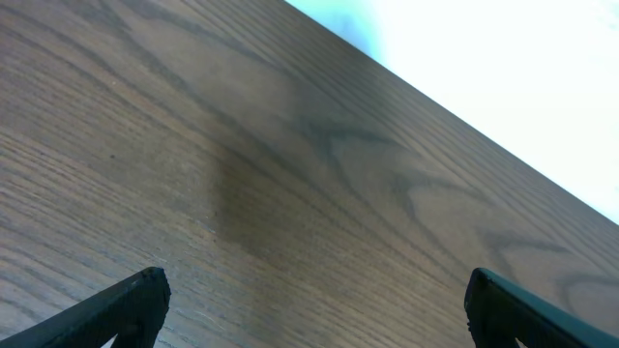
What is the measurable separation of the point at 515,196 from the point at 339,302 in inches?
8.62

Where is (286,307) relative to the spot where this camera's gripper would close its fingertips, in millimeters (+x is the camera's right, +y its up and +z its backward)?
(-17, -64, -134)

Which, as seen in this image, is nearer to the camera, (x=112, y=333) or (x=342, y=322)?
(x=112, y=333)

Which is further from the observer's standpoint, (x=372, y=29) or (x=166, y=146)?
(x=372, y=29)

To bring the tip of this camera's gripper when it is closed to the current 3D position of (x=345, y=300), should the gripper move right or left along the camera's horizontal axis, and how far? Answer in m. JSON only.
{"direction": "right", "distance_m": 0.027}

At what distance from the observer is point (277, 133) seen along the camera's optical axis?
0.842 feet

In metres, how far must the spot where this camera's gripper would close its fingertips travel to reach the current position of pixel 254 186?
0.155

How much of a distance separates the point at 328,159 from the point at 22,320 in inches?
8.83

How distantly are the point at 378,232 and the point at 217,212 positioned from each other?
0.434ft

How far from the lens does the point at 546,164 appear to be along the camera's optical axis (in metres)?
0.332

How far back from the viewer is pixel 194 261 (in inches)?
8.57

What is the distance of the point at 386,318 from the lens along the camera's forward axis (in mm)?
251

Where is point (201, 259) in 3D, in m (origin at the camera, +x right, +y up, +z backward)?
(-0.077, -0.059, -0.219)

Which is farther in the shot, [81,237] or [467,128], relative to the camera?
[467,128]

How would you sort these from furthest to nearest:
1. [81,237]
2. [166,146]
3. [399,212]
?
[399,212], [166,146], [81,237]

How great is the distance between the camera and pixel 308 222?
0.248m

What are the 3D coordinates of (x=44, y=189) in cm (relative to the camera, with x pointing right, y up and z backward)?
(-17.2, -1.0, -20.0)

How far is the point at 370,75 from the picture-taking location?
29.8 cm

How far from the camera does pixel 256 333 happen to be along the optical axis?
0.219 metres

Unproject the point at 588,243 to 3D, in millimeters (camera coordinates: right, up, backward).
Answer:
(303, -75, -340)

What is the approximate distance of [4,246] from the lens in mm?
187

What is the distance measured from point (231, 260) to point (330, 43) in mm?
210

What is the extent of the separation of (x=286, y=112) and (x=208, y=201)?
0.316 feet

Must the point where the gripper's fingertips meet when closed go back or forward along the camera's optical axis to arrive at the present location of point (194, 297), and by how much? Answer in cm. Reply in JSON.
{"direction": "forward", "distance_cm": 11.8}

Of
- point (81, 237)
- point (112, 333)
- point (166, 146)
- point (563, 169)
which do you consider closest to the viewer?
point (112, 333)

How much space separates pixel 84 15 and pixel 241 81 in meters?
0.121

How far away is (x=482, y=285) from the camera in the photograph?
0.092m
